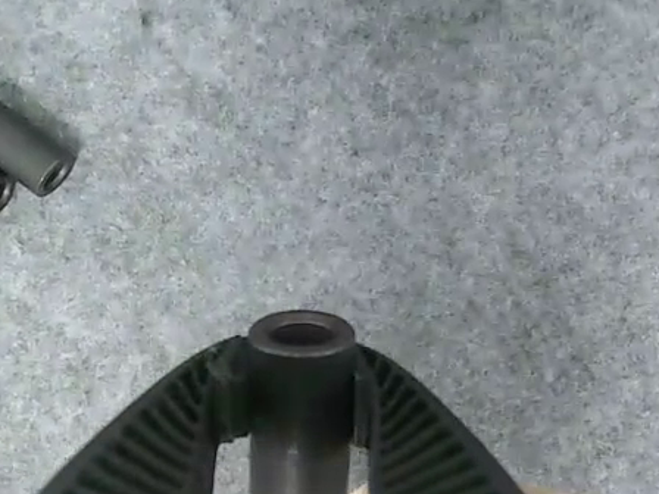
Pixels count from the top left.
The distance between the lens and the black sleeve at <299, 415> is 12.0 cm.
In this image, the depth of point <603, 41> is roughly 21.4 cm.
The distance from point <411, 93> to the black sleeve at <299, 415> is 13.4 cm.
